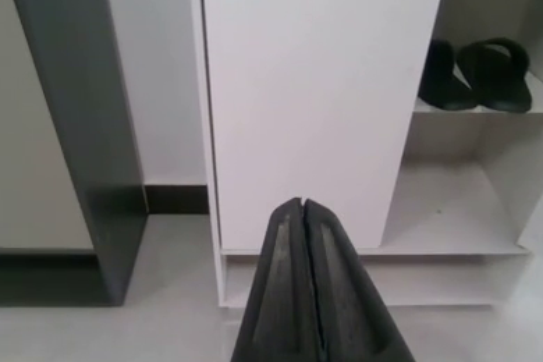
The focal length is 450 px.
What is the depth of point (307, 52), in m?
0.508
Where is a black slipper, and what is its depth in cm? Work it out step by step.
Location: (492, 60)
Edges: (465, 78), (525, 74)
Span in pixels = √((525 - 465)² + (78 - 74)²) = 60 px
True span ≈ 8.3 cm
Depth = focal length × true span / span in pixels = 450 × 8.3 / 60 = 62.3 cm
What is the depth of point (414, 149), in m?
0.906
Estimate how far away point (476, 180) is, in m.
0.853
